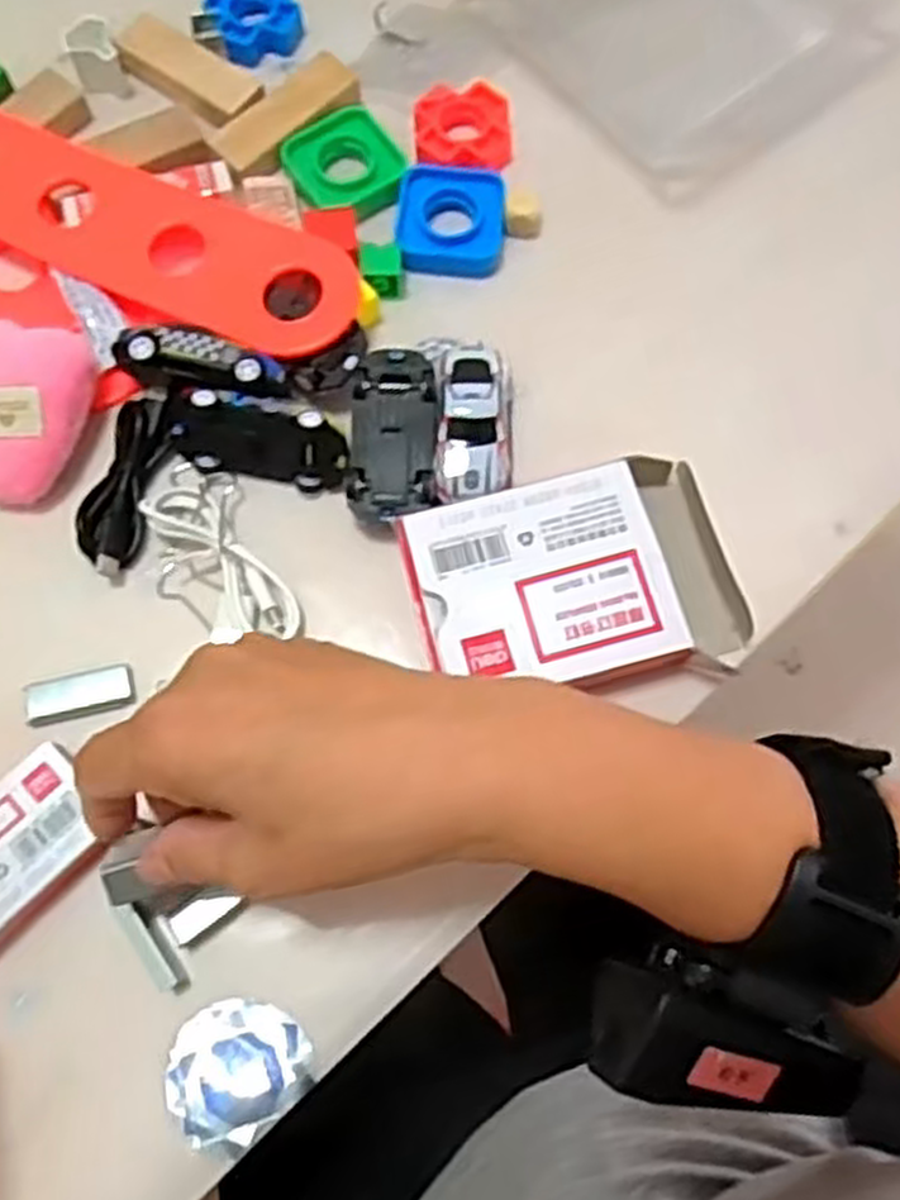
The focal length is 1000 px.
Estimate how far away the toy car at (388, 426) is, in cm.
36.3
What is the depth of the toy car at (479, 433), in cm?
36.5
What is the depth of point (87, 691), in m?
0.340
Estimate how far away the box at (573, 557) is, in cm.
34.3
